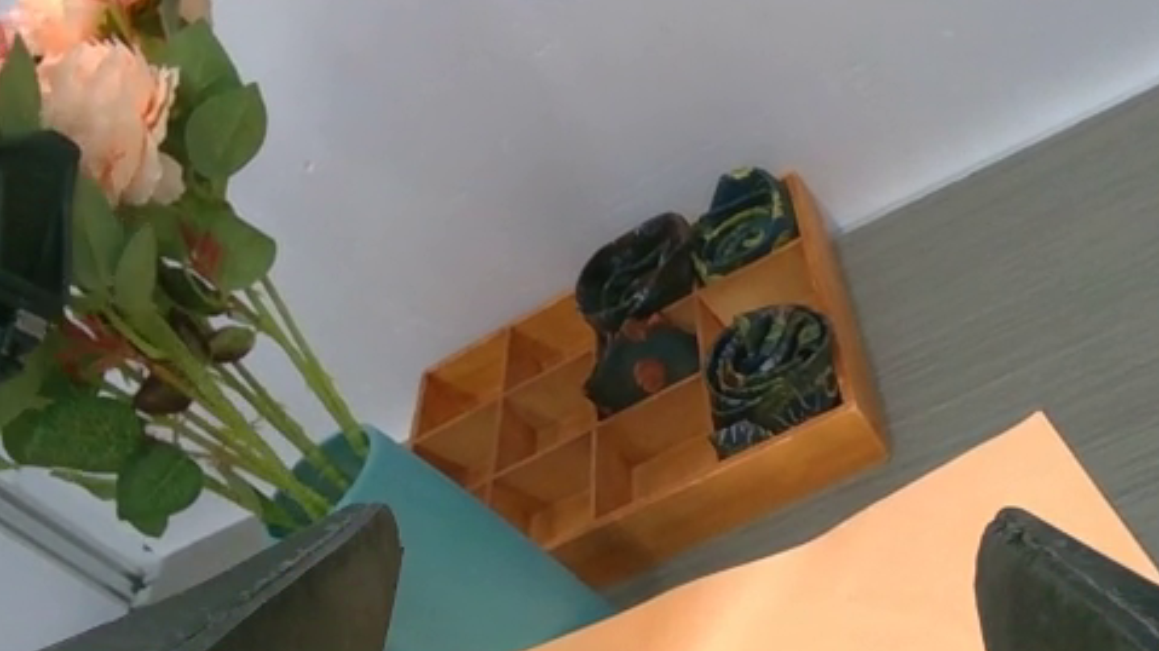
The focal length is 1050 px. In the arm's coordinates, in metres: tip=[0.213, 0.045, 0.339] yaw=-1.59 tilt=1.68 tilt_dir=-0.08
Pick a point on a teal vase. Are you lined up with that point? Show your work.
Teal vase: pixel (448, 565)
Going straight down, the gripper lands: below the image
Error right in the image ≈ -0.230 m
Error up in the image ≈ 0.203 m
Image right, in the arm's axes = (cos(yaw), sin(yaw)) = (cos(-1.59), sin(-1.59)) = (-0.019, -1.000)
Image up, in the arm's axes = (-sin(yaw), cos(yaw)) = (1.000, -0.019)
Move = error right × image right + error up × image up = -0.230 × (-0.019, -1.000) + 0.203 × (1.000, -0.019) = (0.207, 0.226) m
New position = tip + move = (0.213, 0.045) + (0.207, 0.226) = (0.420, 0.271) m
Distance to move = √(0.207² + 0.226²) = 0.306 m
Lined up (within 0.02 m)? 0.306 ≥ 0.02, so no
